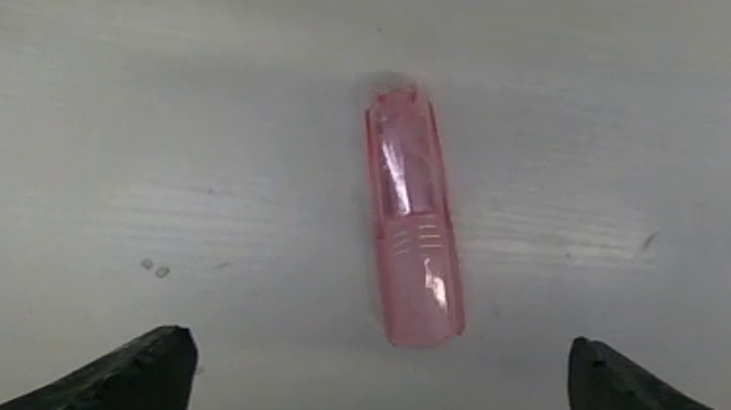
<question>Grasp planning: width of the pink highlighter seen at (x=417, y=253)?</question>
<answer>0.9 inches</answer>
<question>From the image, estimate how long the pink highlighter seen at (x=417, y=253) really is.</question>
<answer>3.3 inches</answer>
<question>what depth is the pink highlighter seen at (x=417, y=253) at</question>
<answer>9.5 inches</answer>
